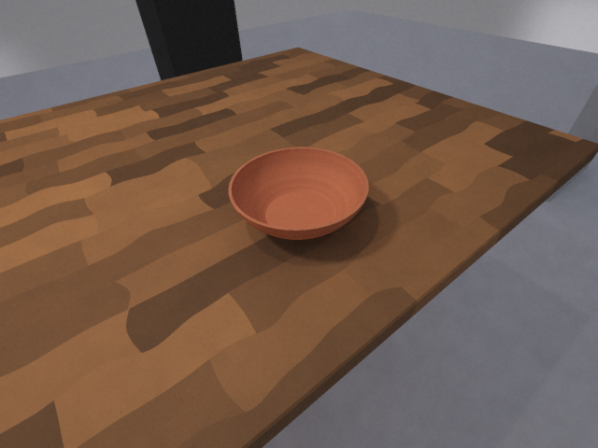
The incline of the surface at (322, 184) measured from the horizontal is 44°.
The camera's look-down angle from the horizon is 43°.
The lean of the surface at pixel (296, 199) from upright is 90°.
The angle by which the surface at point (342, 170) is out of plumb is 29°.
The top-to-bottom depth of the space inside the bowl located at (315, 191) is 45mm.
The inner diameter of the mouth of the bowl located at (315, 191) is 150mm.
